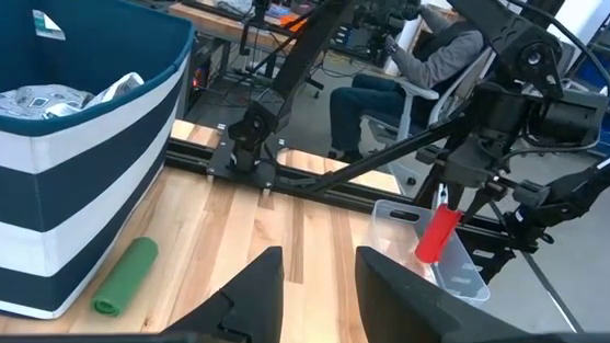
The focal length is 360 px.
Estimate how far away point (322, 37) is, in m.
0.521
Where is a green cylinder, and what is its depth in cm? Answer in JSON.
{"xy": [119, 286], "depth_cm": 41.4}
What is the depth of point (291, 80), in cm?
57.0
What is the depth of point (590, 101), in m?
0.438
